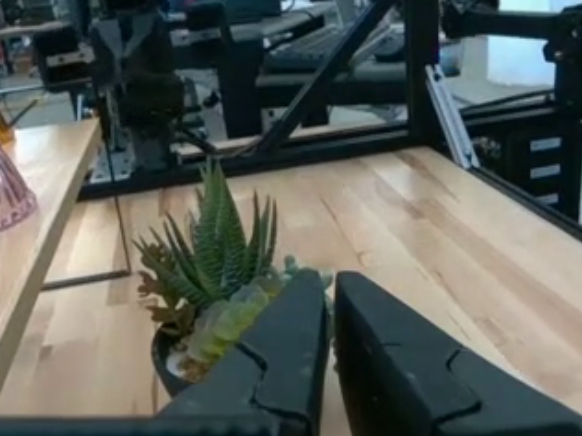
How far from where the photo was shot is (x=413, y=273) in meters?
0.509

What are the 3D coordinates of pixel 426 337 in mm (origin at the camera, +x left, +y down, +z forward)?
(-17, 15, 78)

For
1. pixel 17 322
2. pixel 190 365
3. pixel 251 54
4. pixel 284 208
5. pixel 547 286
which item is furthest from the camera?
pixel 251 54

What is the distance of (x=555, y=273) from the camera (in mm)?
484

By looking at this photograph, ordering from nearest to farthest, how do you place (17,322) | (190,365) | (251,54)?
(17,322) < (190,365) < (251,54)

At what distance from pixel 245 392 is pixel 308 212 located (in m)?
0.580

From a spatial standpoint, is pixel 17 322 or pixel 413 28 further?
pixel 413 28

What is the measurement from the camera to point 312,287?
0.098 metres

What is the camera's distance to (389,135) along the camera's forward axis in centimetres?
80.3

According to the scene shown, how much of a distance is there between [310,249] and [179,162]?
0.872 feet

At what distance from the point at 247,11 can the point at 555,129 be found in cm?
61.1

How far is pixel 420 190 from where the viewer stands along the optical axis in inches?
26.12

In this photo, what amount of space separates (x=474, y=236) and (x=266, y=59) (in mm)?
557

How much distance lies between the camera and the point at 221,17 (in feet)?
1.916

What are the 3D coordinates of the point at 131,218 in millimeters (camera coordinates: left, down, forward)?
(179, 0, 664)

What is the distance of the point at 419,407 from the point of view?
2.54 inches

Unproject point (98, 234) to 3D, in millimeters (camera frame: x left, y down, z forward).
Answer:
(207, 18, 638)

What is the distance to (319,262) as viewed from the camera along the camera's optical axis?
1.778 ft

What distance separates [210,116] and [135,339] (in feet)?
2.067

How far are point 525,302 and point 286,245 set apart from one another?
0.220 meters

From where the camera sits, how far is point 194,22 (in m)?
0.580

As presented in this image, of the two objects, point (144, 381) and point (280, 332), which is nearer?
point (280, 332)

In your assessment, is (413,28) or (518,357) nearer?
(518,357)
